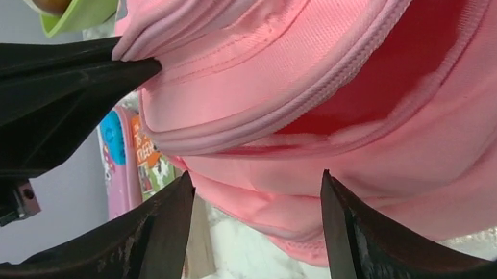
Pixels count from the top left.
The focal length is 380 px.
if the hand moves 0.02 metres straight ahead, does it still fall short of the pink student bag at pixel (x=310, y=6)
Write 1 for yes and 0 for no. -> 1
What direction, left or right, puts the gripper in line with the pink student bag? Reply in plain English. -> Right, no doubt.
